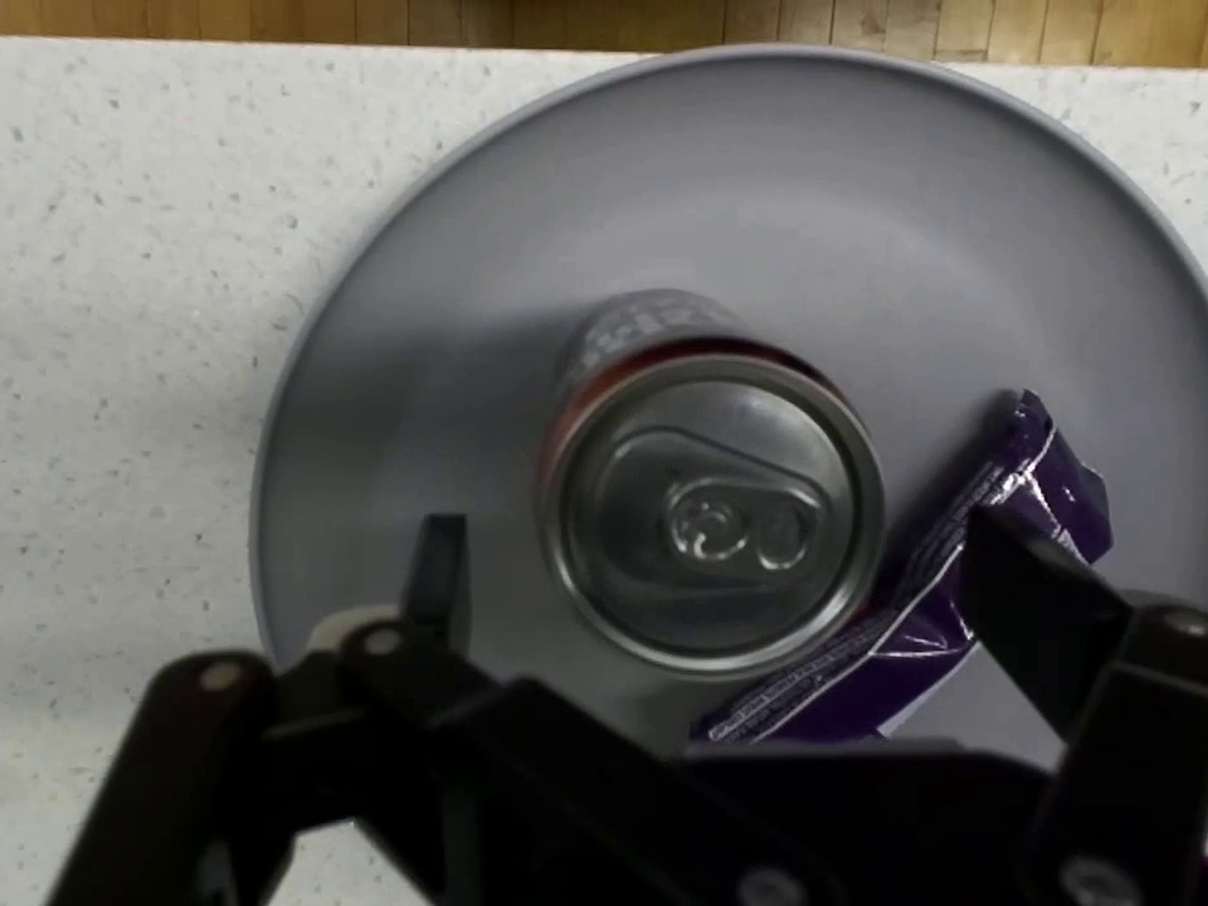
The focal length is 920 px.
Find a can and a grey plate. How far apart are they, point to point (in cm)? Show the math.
Can: pixel (711, 507), depth: about 14.4 cm
Grey plate: pixel (817, 184), depth: about 23.0 cm
Difference across the image: about 8.6 cm
Depth difference = 23.0 - 14.4 = 8.6 cm
Total distance = sqrt(difference across the image^2 + depth difference^2) = sqrt(8.6^2 + 8.6^2) = 12.2 cm
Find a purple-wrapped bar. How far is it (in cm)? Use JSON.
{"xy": [851, 690], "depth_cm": 23.2}
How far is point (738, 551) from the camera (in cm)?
14.6
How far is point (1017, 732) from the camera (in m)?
0.270
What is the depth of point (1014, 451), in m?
0.234
